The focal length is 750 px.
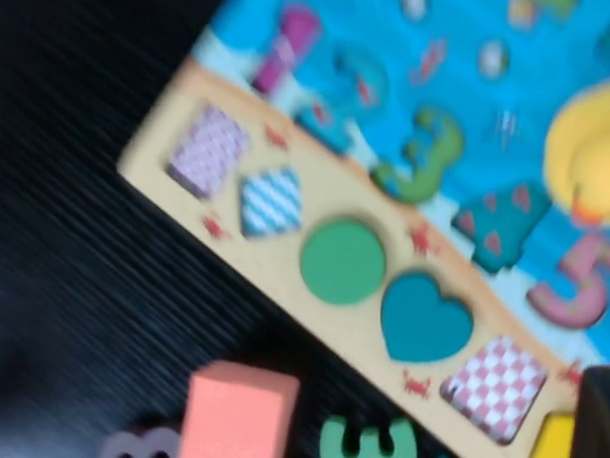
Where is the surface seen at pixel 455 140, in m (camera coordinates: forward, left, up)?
(0.309, -0.062, 0.036)

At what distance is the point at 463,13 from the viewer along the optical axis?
0.308 meters

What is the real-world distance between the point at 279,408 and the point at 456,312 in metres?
0.080

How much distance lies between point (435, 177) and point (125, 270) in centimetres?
14.3

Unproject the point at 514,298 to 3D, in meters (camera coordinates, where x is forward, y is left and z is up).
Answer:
(0.305, -0.085, -0.028)

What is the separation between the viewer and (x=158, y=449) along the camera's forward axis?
0.325 m

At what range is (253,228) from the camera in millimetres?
322

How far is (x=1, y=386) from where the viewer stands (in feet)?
1.146

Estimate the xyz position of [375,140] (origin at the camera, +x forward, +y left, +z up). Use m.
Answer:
(0.314, -0.030, 0.037)

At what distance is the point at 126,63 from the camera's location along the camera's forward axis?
1.111 ft

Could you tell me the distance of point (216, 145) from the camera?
12.82 inches

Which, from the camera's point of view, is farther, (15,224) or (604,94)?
(15,224)

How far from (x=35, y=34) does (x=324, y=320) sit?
0.183 meters

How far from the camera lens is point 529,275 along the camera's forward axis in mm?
304

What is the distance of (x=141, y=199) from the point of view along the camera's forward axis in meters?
0.338

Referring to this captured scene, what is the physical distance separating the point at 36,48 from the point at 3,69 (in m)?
0.019

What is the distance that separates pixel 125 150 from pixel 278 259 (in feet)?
0.280

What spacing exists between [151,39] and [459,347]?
0.188m

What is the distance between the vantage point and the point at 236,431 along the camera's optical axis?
30.0 centimetres
